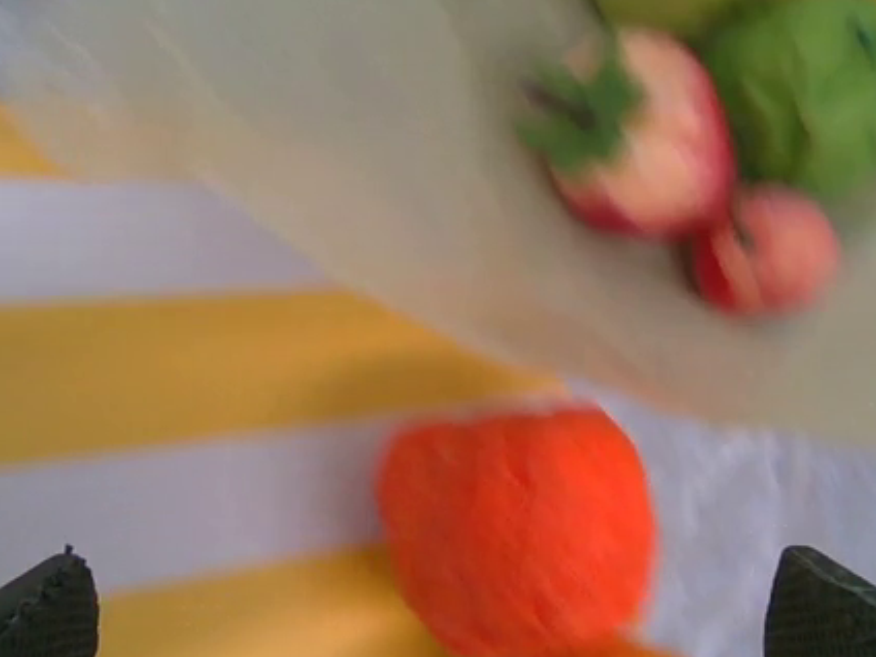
1. Starting at the middle of the photo, does the path to the bag near <302, 23> head away from or towards the right border?
away from
2. Would you be wrong to say the red fruit near <769, 259> is in neither the centre nor the left of the picture?
no
